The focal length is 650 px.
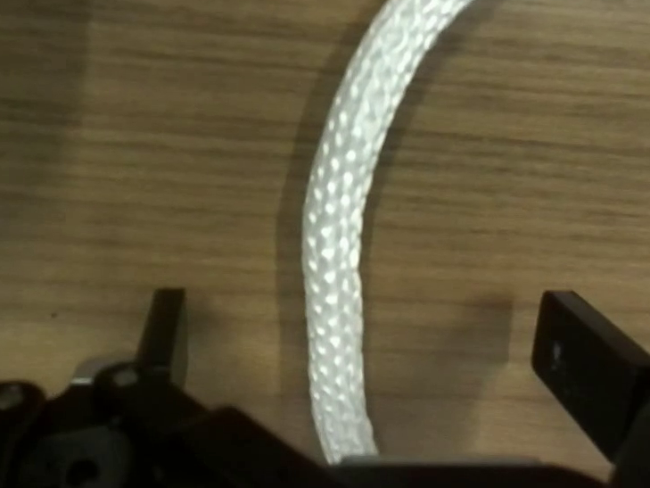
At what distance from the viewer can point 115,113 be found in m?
0.15

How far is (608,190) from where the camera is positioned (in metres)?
0.18

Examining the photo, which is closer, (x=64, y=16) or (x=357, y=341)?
(x=64, y=16)

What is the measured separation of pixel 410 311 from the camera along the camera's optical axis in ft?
0.58

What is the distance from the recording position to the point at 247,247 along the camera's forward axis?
164 mm

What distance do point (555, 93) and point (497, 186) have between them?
2.6 centimetres

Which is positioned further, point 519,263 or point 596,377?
point 519,263

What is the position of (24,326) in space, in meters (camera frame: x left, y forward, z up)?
(0.076, 0.159, -0.021)

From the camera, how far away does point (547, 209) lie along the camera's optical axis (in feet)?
0.57

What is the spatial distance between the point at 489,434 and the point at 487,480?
0.10 metres

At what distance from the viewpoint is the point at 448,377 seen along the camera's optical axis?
0.603ft

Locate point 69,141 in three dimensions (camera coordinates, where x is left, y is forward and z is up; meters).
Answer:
(0.060, 0.148, 0.024)

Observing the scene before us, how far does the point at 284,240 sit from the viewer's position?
16.5 cm

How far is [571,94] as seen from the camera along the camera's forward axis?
16.7 cm

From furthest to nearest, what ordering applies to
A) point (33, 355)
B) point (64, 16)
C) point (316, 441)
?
point (316, 441) > point (33, 355) > point (64, 16)

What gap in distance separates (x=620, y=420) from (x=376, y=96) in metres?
0.08

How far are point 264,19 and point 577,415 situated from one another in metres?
0.11

